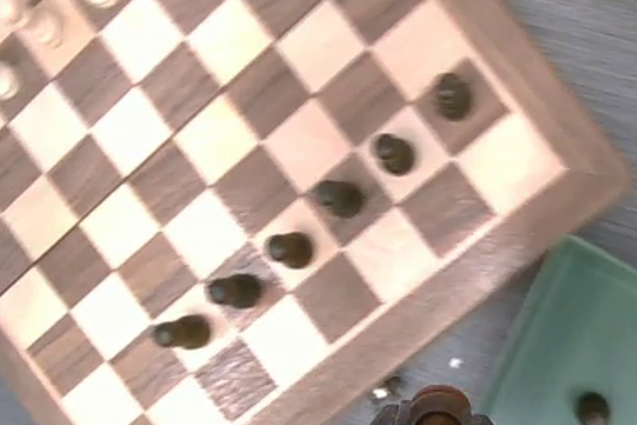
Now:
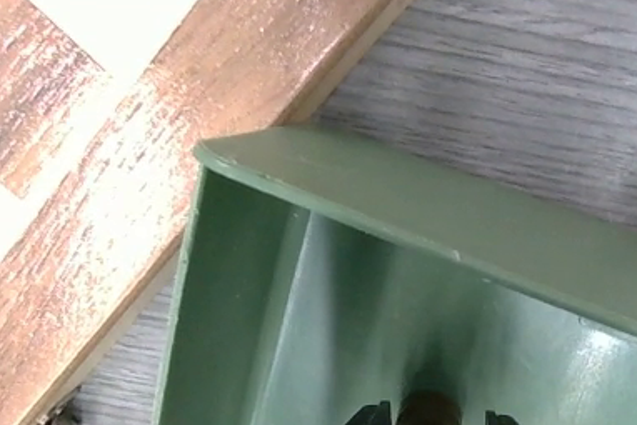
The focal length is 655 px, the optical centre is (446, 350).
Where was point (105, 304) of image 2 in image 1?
[460, 311]
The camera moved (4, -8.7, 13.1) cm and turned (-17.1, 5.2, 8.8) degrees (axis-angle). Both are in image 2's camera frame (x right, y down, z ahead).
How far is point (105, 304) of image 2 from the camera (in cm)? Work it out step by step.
In image 1: (460, 311)
Lens distortion: small
Corrected for the turn = (460, 311) rotated by (17.1, -5.2, -8.8) degrees = (377, 108)
Disparity in x = 377 − 105 = 272 px
Pixels from centre = 377 − 446 = -69 px
Depth = (focal length × move right − pixels from centre × move ahead) ÷ disparity = (655 × 4 − (-69) × 13.1) ÷ 272 = (2620 − (-903.9)) ÷ 272 = 3523.9 ÷ 272 = 13.0 cm
